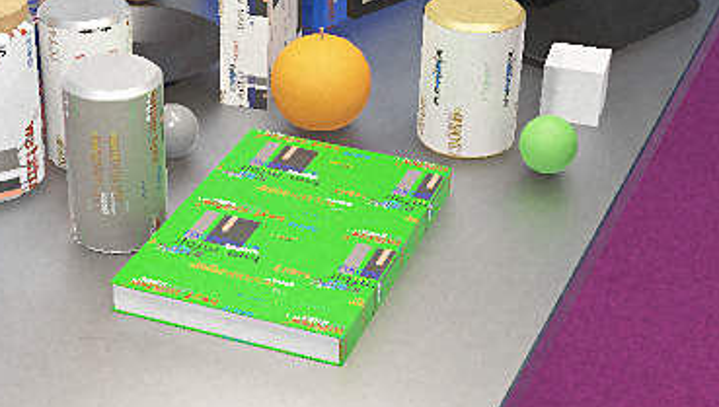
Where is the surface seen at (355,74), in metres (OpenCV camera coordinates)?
(-0.003, -0.097, 1.141)

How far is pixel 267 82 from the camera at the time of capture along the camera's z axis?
1.192m

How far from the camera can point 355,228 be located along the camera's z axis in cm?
101.0

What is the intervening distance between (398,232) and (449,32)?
0.171m

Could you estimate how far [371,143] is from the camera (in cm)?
116.1

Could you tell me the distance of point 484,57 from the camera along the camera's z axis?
1097 millimetres

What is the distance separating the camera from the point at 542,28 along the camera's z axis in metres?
1.336

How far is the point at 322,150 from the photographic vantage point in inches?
43.40

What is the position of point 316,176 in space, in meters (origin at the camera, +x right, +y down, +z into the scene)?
(-0.030, -0.019, 1.070)

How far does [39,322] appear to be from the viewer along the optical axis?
940 millimetres

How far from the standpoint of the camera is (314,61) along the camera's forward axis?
1.132 metres
